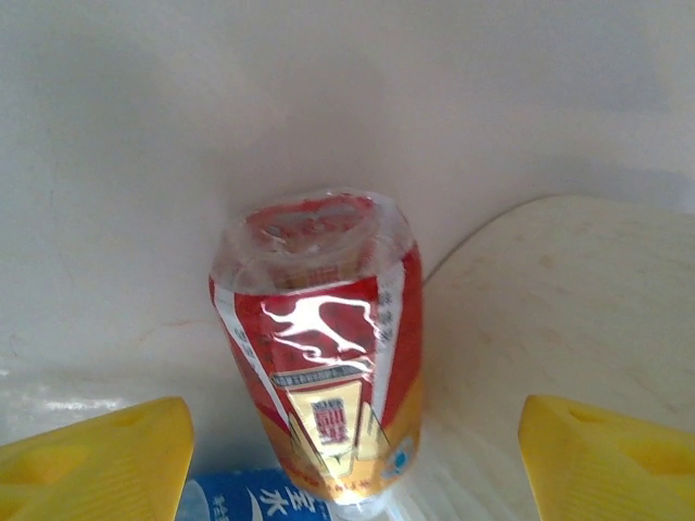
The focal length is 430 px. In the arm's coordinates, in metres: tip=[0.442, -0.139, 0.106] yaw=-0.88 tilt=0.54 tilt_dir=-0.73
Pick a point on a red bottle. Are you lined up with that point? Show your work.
Red bottle: at (320, 347)
Where the gripper would land: (311, 367)
Error right in the image ≈ 0.004 m
Error up in the image ≈ 0.006 m
Image right, in the arm's axes = (cos(yaw), sin(yaw)) = (cos(-0.88), sin(-0.88)) = (0.637, -0.771)
Image up, in the arm's axes = (-sin(yaw), cos(yaw)) = (0.771, 0.637)
Move = error right × image right + error up × image up = 0.004 × (0.637, -0.771) + 0.006 × (0.771, 0.637) = (0.007, 0.001) m
Goal = tip + move = (0.442, -0.139) + (0.007, 0.001) = (0.449, -0.138) m
Distance to move = √(0.007² + 0.001²) = 0.007 m
Lined up (within 0.02 m)? 0.007 < 0.02, so yes
